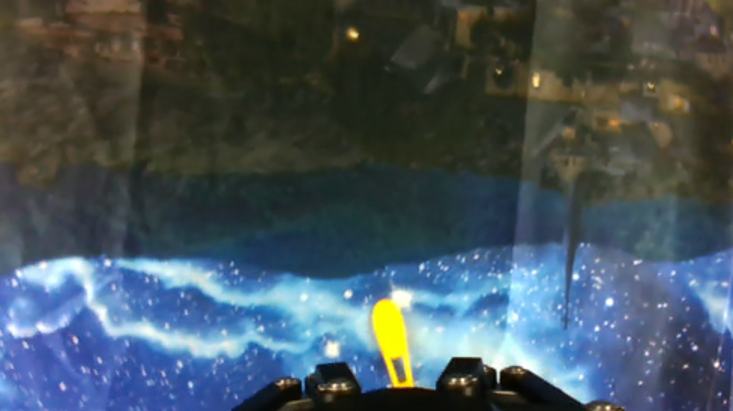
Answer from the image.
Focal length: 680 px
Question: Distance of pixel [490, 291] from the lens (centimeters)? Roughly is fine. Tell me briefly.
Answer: About 39 cm.

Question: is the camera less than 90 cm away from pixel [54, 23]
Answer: Yes

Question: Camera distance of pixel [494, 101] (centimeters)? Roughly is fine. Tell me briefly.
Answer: 38 cm, roughly.

